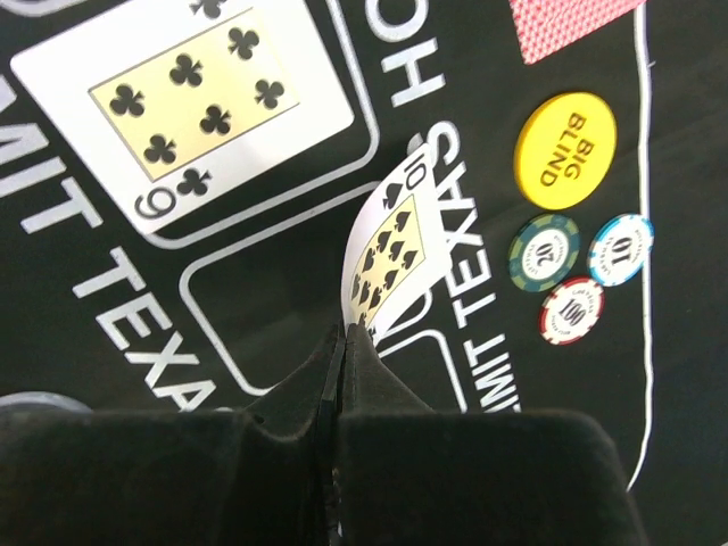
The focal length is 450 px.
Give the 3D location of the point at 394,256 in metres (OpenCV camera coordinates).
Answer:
(0.010, -0.008, 0.171)

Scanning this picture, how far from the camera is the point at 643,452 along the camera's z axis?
324mm

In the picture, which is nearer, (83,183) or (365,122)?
(83,183)

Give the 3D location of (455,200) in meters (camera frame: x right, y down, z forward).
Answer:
(0.038, -0.033, 0.193)

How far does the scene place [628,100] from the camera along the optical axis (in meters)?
0.200

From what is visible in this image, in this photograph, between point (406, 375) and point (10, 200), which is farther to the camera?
point (406, 375)

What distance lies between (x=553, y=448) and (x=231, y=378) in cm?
17.9

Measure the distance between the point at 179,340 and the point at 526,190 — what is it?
6.32 inches

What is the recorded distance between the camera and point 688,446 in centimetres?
34.3

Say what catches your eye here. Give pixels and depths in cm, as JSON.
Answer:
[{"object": "card", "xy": [385, 253], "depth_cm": 16.7}]

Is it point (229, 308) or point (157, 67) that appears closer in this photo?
point (157, 67)

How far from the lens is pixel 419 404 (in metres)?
0.083

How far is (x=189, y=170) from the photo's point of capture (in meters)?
0.155

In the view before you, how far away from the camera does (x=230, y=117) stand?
15.2cm

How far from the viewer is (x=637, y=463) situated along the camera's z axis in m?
0.329

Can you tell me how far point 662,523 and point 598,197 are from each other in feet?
1.102

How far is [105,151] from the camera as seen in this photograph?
14.4 cm

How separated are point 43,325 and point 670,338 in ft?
1.095
